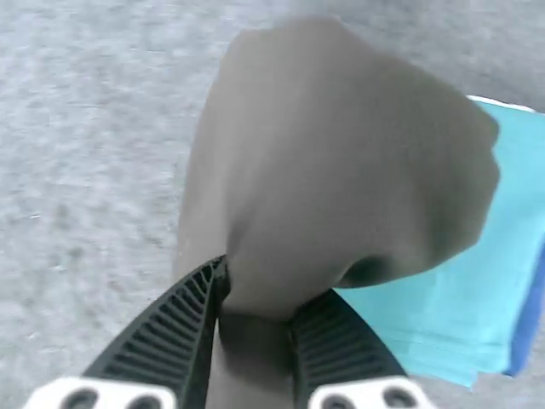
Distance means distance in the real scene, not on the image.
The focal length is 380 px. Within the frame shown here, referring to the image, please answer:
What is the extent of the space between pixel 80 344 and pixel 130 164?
13.7 cm

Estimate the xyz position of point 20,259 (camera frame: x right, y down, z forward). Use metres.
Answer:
(-0.188, 0.039, 0.278)

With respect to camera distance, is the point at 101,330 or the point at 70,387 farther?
the point at 101,330

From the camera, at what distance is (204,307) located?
105 mm

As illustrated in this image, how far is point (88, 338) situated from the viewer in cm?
28.2

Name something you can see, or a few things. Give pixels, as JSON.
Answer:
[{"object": "teal shirt", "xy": [444, 316]}, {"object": "folded olive-brown shirt", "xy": [341, 187]}]

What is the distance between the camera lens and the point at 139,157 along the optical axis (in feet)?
0.911

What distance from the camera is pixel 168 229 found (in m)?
0.280

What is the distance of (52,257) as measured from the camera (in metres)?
0.279

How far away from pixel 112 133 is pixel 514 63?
296 millimetres

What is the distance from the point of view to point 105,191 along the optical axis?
0.912 ft

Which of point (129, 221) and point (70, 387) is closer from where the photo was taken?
point (70, 387)

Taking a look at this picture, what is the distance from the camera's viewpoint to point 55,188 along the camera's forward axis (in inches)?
10.91

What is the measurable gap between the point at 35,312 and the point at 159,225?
11.0 cm

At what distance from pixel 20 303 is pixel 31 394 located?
0.069 m

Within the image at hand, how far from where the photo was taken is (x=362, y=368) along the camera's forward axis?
0.084 metres

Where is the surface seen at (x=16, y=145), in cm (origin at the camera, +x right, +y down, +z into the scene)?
(-19.0, -4.3, 27.6)
